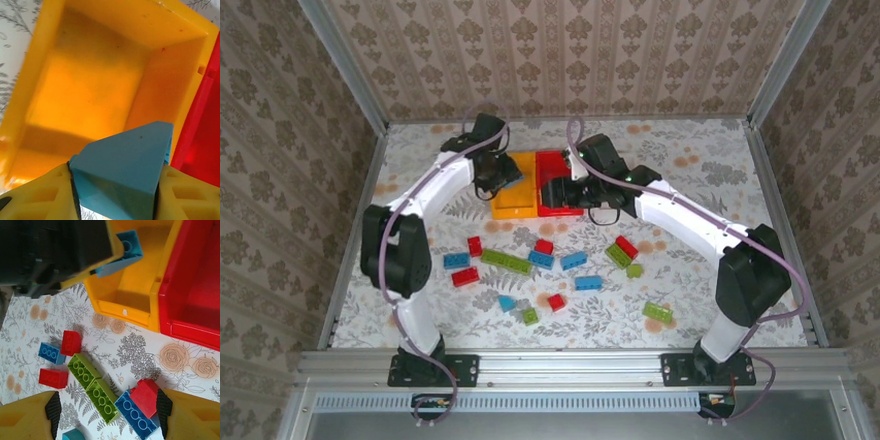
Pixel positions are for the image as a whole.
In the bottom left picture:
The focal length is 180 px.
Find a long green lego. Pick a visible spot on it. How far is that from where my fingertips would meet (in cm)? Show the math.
Where the fingertips would meet: at (108, 397), depth ≈ 9.3 cm
Long green lego: at (93, 387), depth ≈ 30.2 cm
Forward = object depth - fingertip depth = 30.2 - 9.3 = 20.9 cm
Right of the fingertips ≈ -2.2 cm
Down from the fingertips ≈ 6.2 cm
Straight-line distance = √(forward² + right² + down²) = √(20.9² + (-2.2)² + 6.2²) = 21.9 cm
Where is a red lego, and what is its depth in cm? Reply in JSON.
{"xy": [146, 396], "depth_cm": 23.6}
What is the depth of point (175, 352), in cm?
25.3
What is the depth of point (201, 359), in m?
0.233
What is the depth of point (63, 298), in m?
0.406
